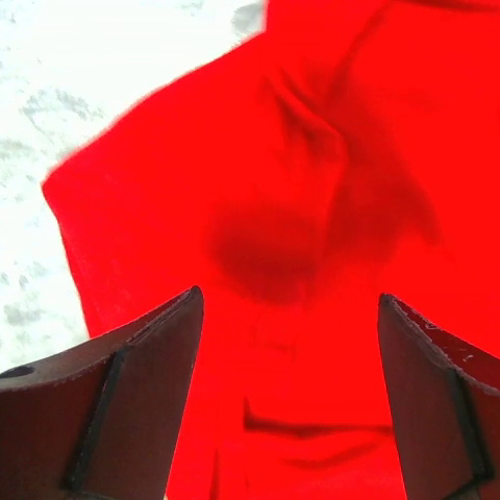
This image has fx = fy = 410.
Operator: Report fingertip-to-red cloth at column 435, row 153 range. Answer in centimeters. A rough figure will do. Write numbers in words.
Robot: Eleven centimetres.
